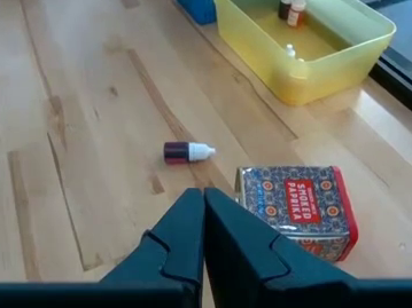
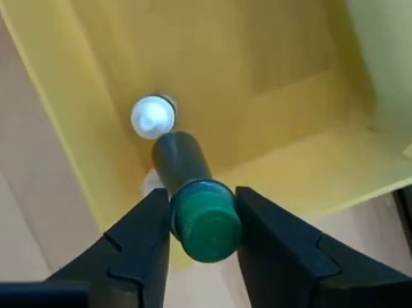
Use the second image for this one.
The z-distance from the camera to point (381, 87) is 166 mm.
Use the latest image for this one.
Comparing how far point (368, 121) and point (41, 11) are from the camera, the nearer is point (41, 11).
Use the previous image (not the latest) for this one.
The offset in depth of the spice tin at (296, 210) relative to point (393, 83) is -137 mm.
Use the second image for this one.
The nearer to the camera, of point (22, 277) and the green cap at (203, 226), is the green cap at (203, 226).
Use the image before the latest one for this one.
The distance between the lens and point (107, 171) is 354 mm.
